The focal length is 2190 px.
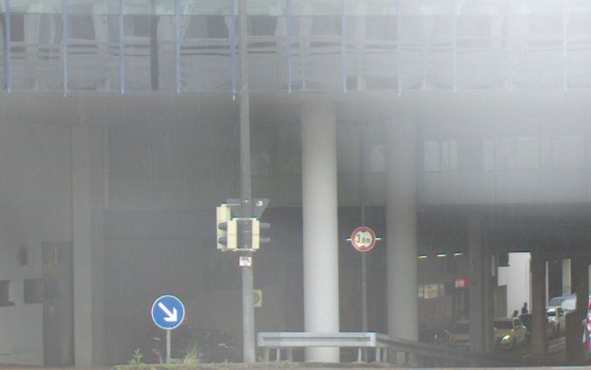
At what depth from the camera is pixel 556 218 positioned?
67828mm

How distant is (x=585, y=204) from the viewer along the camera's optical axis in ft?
219

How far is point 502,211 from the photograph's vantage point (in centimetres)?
6697

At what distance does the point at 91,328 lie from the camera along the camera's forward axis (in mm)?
59887

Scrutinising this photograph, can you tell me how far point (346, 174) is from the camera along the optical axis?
5018 cm

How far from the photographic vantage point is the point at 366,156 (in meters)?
58.8

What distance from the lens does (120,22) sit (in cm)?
4601

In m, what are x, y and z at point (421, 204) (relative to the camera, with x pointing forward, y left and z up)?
(57.47, -3.30, -0.50)

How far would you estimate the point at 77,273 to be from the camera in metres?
59.0

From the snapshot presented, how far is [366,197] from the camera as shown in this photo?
193 ft
